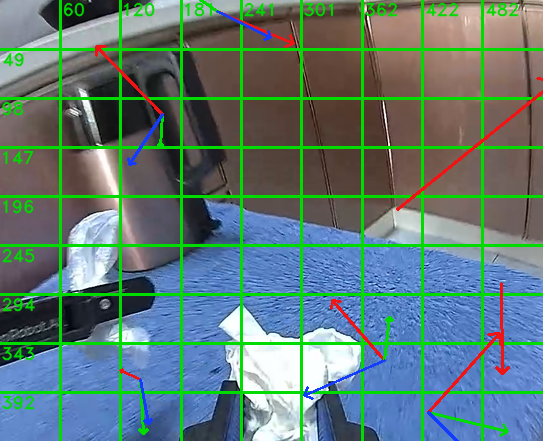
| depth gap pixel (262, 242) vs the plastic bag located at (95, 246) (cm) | 23.8 |
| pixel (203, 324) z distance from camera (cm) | 34.1 |
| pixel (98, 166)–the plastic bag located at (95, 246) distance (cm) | 24.1 |
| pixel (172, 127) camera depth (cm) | 44.1 |
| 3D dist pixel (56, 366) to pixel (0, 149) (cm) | 36.7 |
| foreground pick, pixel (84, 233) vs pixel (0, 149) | pixel (84, 233) |
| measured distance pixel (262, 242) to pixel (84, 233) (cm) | 25.9 |
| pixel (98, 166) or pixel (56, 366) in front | pixel (56, 366) |
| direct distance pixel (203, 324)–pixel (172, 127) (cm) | 23.3 |
